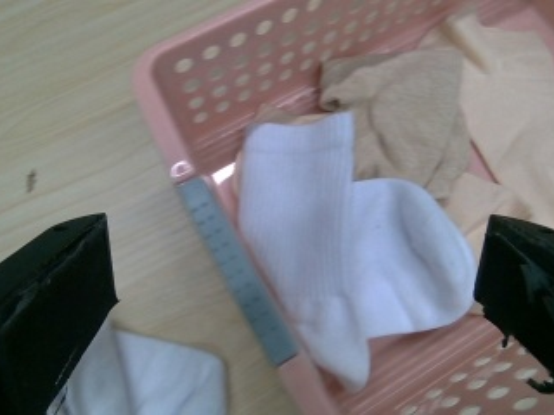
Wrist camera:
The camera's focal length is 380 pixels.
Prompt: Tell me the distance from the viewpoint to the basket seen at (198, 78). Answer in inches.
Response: 7.7

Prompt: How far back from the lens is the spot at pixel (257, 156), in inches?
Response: 8.9

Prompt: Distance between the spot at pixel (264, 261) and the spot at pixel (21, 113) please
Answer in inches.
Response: 7.8

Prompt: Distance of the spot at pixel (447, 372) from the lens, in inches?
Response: 8.3

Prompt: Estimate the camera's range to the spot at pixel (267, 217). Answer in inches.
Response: 8.5

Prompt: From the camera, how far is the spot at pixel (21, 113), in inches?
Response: 9.8

